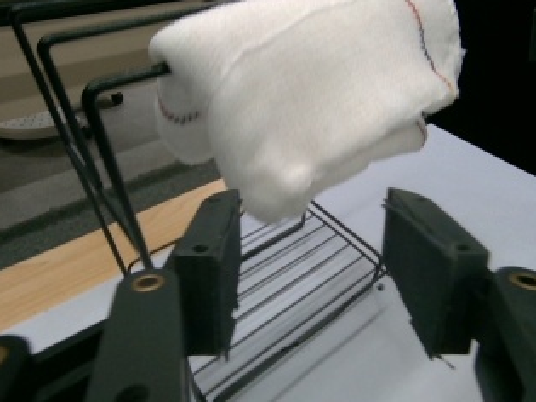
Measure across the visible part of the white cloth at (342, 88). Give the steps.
Real size ≈ 14.1 cm
Opposite edges: (162, 134), (462, 59)
Size in the image = √((462 - 162)² + (134 - 59)²) = 309 px
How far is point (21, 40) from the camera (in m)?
0.18
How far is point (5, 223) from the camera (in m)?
1.25
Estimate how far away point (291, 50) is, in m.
0.14
